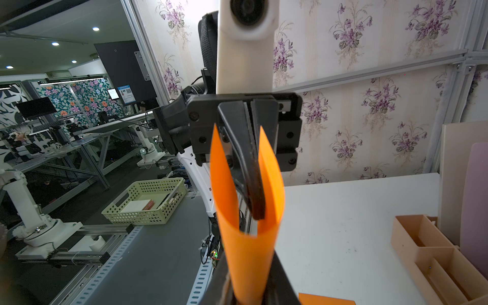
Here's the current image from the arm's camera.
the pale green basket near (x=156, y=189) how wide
approximately 0.319 meters
